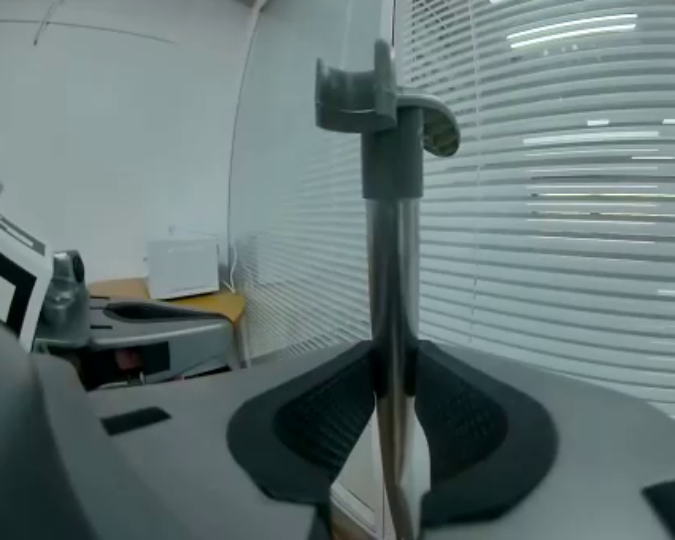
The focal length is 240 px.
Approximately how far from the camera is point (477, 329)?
11.32 inches

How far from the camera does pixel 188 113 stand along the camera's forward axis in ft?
3.197

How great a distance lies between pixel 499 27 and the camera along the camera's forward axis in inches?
6.98

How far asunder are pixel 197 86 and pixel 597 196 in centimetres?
151.2

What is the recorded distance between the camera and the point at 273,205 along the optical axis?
744mm

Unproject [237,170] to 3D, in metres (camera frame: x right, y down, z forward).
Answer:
(-0.467, -0.428, 1.029)

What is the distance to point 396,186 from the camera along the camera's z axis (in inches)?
2.91

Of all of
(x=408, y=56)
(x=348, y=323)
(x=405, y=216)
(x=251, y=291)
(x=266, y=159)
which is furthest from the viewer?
(x=251, y=291)

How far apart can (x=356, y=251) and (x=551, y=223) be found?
336 mm

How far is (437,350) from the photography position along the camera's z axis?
88 millimetres

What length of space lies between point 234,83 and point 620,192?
151.6 centimetres

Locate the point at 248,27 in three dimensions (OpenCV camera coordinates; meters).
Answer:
(-0.589, -1.281, 0.945)

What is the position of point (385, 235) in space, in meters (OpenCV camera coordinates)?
(0.016, -0.012, 0.081)

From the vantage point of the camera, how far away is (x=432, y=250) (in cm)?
32.8

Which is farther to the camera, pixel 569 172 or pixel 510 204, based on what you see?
pixel 510 204

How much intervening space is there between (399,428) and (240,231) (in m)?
1.036

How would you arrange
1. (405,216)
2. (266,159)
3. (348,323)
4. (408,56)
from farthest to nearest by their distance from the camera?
(266,159), (348,323), (408,56), (405,216)

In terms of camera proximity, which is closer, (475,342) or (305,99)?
(475,342)

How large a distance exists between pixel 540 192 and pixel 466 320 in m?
0.194

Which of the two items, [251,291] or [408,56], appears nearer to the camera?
[408,56]

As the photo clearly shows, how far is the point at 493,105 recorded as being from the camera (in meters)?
0.219

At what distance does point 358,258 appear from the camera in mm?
463

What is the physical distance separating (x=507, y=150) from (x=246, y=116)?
1.094 metres
